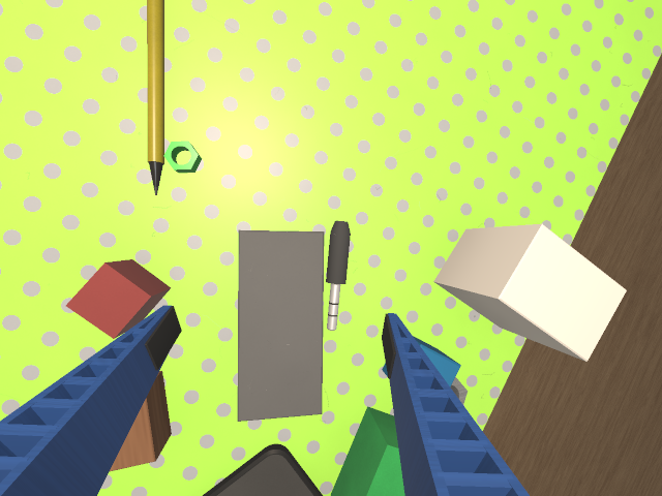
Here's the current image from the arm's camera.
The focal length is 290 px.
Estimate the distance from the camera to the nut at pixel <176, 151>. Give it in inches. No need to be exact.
7in
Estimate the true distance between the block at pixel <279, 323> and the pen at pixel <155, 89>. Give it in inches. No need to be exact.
6in
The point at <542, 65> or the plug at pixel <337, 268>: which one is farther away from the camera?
the point at <542, 65>
